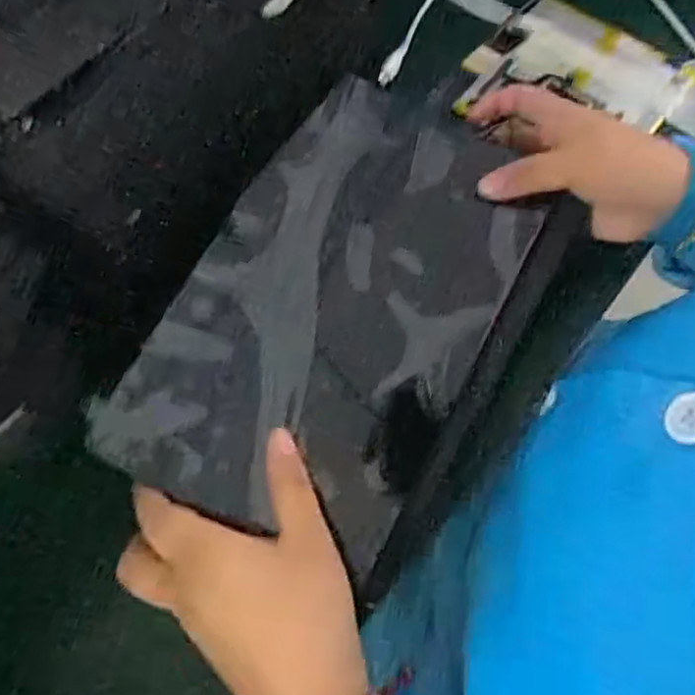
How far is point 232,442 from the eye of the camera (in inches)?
14.05

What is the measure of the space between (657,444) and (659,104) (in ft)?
0.975

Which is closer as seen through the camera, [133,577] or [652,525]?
[652,525]

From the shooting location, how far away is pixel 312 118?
1.267 ft

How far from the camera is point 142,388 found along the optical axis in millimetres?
367

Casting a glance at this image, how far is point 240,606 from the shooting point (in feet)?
1.033

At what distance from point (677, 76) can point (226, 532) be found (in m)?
0.408

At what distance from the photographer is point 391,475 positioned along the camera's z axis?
351 millimetres

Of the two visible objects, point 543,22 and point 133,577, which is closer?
point 133,577

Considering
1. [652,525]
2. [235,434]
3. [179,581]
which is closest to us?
[652,525]

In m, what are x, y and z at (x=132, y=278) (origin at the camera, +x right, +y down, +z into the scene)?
(-0.106, -0.037, 0.361)

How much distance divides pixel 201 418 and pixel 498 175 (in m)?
0.198

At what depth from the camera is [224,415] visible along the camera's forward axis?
0.359 metres

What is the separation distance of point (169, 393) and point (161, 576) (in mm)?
86

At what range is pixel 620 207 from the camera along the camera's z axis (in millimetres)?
356

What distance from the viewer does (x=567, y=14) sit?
1.545 ft

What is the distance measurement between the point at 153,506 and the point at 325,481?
0.079 meters

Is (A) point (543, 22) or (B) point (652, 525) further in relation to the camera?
(A) point (543, 22)

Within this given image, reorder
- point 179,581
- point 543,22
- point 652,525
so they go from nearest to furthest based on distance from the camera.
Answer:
point 652,525, point 179,581, point 543,22

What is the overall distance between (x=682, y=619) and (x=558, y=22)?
1.358 feet

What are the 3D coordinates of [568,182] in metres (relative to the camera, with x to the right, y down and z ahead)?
(0.119, -0.089, 0.353)

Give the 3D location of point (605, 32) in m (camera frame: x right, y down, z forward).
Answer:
(0.187, -0.229, 0.465)

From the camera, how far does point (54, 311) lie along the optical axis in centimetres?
34.7
